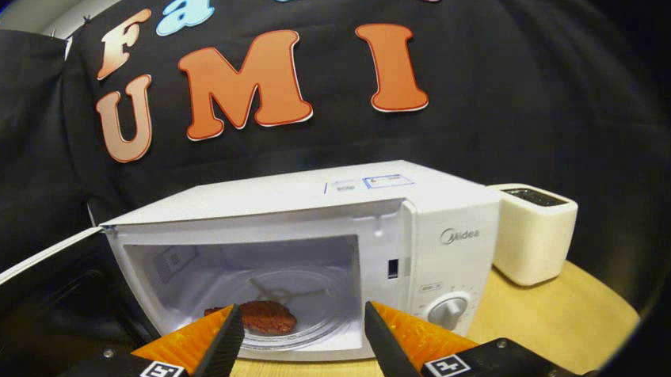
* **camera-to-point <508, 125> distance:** 63.7 centimetres
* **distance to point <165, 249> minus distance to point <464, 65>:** -27.7 centimetres
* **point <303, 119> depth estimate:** 62.7 centimetres
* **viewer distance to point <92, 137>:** 57.8 centimetres
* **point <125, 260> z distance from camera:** 21.6 centimetres
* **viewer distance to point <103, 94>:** 55.1 centimetres
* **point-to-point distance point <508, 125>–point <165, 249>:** 93.9 centimetres
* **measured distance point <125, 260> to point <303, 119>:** 53.7 centimetres
